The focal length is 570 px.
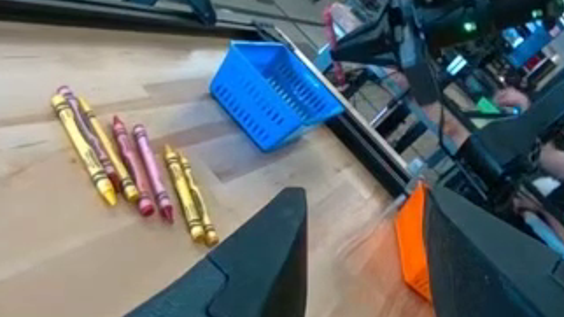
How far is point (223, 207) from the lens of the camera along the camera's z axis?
0.452 metres

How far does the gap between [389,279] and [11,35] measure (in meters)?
0.398

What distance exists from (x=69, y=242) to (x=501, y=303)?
28.8cm

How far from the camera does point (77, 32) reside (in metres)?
0.481

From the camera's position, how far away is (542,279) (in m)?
0.068

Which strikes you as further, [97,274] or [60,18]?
[60,18]

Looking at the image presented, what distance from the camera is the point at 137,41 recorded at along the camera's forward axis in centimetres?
54.8

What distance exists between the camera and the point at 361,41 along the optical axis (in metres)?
0.552

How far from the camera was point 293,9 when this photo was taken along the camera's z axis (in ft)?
14.301

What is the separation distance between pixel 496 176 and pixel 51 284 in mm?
550

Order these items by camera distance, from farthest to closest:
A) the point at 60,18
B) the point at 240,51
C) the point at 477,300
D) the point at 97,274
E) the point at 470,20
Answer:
1. the point at 240,51
2. the point at 470,20
3. the point at 60,18
4. the point at 97,274
5. the point at 477,300

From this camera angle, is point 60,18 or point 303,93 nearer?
point 60,18

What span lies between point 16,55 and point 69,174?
10.8 cm

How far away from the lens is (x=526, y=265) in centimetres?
7.1

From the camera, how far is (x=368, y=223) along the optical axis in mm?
634

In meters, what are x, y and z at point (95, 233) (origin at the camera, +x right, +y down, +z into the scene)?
(-0.106, 0.043, 0.337)

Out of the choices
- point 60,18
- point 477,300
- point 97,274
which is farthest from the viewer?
point 60,18

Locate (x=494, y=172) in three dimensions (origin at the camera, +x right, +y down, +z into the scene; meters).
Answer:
(0.264, 0.017, 0.689)

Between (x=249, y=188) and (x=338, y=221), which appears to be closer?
(x=249, y=188)

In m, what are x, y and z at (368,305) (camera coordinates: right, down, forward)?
(0.077, 0.128, 0.503)

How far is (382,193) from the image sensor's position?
742 mm

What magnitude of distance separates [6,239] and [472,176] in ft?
1.881

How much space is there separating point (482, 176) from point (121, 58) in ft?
1.517
